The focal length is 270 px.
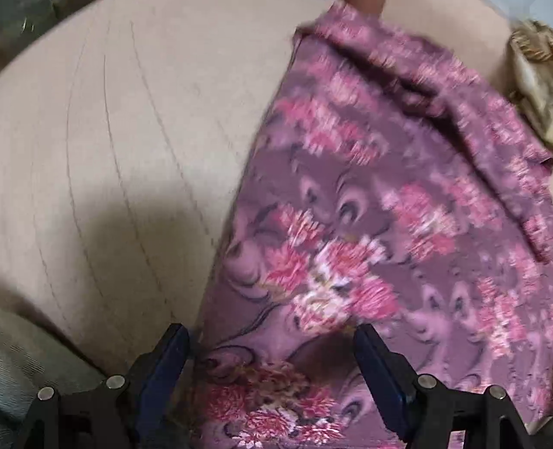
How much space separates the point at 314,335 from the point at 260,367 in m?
0.028

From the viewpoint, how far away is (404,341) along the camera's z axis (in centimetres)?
11.4

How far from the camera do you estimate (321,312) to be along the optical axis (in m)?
0.112

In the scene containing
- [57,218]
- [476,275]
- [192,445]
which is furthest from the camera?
[476,275]

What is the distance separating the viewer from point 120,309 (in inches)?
4.03

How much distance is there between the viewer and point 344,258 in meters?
0.122

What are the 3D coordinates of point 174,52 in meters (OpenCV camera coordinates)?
(-0.081, -0.144, 0.172)

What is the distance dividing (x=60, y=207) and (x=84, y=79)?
0.119 meters

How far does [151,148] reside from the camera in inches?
5.31

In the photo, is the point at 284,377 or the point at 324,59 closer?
the point at 284,377

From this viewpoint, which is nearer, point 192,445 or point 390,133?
point 192,445

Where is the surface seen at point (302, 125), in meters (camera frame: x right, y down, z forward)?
(0.016, -0.061, 0.154)

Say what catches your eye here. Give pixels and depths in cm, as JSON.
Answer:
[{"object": "purple floral garment", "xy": [382, 232], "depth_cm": 13.2}]

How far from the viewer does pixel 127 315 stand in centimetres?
10.2

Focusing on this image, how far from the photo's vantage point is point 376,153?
0.526ft

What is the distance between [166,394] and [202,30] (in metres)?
0.278

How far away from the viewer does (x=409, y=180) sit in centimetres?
15.6

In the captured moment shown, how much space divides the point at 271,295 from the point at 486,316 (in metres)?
0.145
